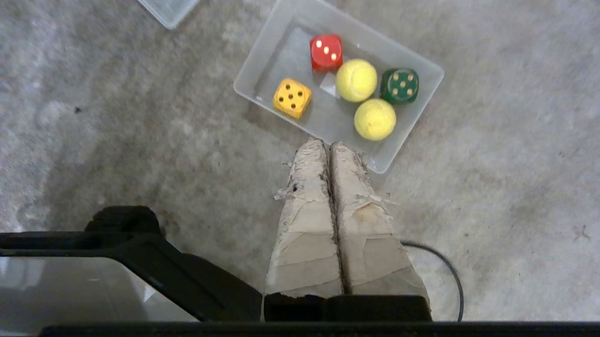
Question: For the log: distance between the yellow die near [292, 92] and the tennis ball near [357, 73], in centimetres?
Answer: 10.3 centimetres

